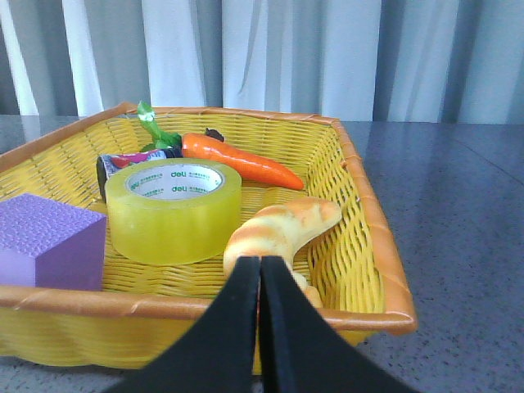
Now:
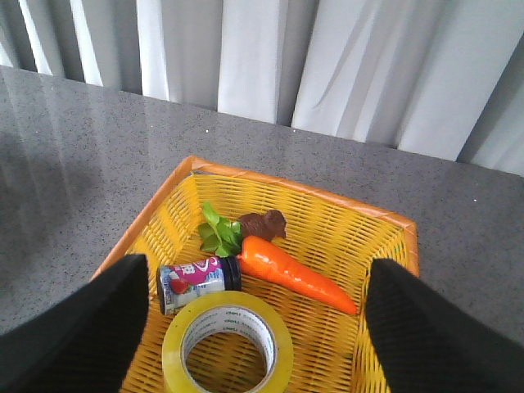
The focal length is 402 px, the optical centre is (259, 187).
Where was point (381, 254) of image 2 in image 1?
[317, 151]
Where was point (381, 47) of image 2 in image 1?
[281, 26]
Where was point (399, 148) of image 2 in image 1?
hidden
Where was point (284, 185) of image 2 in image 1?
[215, 111]
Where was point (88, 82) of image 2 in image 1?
[23, 114]
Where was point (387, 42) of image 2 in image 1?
[284, 21]
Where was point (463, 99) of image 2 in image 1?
[358, 58]
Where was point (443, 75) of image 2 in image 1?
[336, 39]
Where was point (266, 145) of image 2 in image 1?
hidden
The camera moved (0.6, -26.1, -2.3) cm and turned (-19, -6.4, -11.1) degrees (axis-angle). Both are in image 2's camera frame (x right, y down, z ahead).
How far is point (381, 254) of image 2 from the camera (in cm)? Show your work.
In image 1: (317, 151)
Lens distortion: small
With the camera's turn undone = (317, 151) rotated by (19, 6.4, 11.1) degrees = (392, 24)
Parallax in y = 24 - 254 = -230 px
Pixels from centre = 24 - 187 = -163 px
Depth = (focal length * move down - pixels from centre * move ahead) / parallax = (402 * (-26.1) - (-163) * (-2.3)) / (-230) = (-10492.2 - 374.9) / (-230) = -10867.1 / (-230) = 47.2 cm
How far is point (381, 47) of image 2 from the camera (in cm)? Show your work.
In image 1: (281, 26)
Lens distortion: small
With the camera's turn undone = (281, 26) rotated by (19, 6.4, 11.1) degrees = (390, -150)
Parallax in y = -150 - 47 = -197 px
Pixels from centre = -150 - 187 = -337 px
Depth = (focal length * move down - pixels from centre * move ahead) / parallax = (402 * (-26.1) - (-337) * (-2.3)) / (-197) = (-10492.2 - 775.1) / (-197) = -11267.3 / (-197) = 57.2 cm
